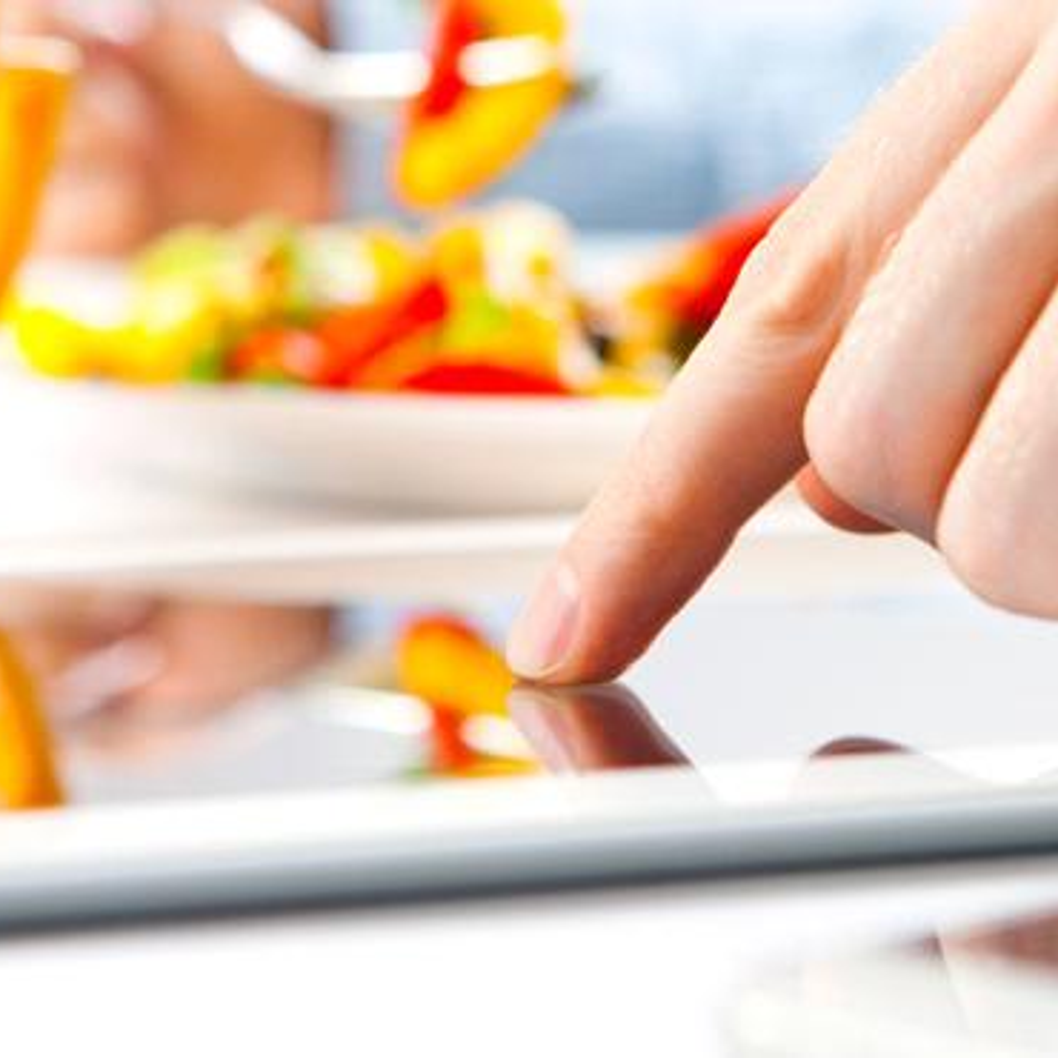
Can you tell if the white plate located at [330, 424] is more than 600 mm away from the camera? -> yes
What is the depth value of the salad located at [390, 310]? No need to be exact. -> roughly 1196 mm
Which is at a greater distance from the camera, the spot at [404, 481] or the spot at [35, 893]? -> the spot at [404, 481]
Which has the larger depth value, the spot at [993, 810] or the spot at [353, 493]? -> the spot at [353, 493]
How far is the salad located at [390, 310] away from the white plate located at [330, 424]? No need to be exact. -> roughly 149 mm
